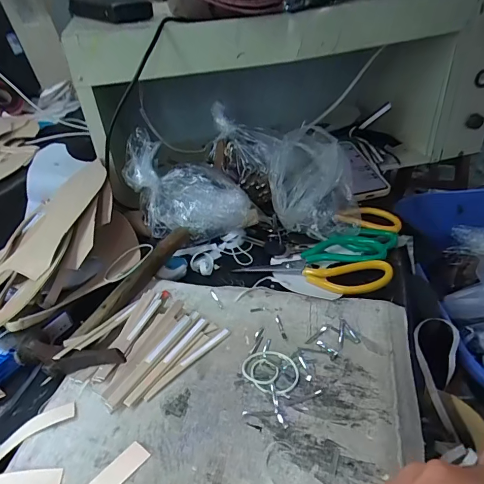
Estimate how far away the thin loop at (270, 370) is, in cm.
36.1
